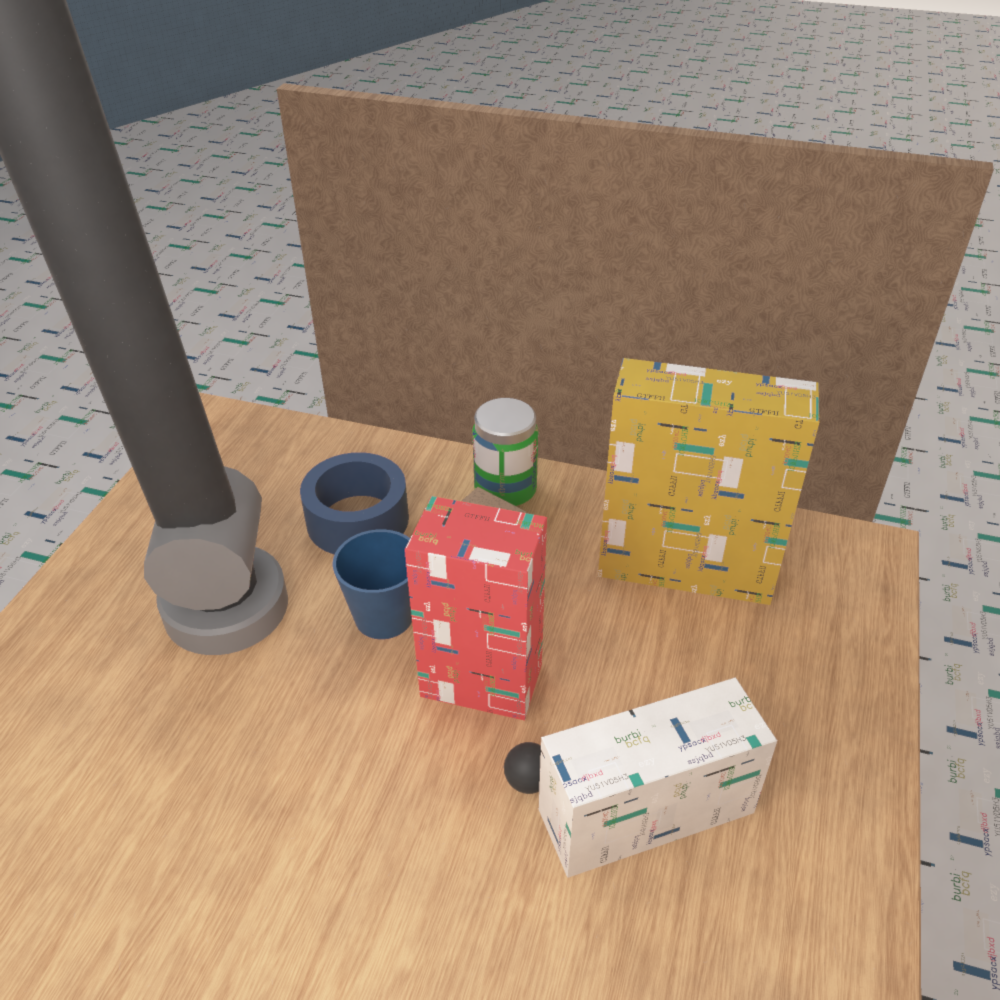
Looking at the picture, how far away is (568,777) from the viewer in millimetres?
682

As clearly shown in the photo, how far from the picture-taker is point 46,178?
1.993ft

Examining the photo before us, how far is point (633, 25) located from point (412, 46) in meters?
0.98

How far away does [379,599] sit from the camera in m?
0.85

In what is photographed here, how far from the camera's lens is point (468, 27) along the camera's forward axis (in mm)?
4297

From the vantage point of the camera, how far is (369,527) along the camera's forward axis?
3.147 ft

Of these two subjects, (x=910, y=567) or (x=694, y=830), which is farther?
(x=910, y=567)

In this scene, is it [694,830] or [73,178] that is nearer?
[73,178]

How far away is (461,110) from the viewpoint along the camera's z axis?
3.902 feet

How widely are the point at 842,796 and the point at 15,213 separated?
304.3 cm

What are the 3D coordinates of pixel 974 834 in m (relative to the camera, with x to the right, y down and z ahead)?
(0.712, 0.502, 1.474)

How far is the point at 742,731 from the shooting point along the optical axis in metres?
0.71

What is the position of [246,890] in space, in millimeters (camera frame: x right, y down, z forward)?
(-188, 289, 727)

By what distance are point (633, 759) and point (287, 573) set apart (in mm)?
422

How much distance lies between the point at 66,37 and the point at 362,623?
1.676 ft

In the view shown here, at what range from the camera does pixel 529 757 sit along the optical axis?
76.4 centimetres

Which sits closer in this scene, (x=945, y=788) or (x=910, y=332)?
(x=910, y=332)

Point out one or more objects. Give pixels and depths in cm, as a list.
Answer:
- box (652, 775): 68.2 cm
